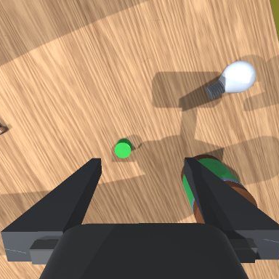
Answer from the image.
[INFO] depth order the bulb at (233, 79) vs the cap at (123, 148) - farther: cap
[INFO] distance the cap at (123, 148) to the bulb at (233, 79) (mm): 154
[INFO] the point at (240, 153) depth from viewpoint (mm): 294
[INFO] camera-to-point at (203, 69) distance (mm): 264
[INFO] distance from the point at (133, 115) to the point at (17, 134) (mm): 163
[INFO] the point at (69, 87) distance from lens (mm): 275
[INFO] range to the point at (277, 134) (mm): 285
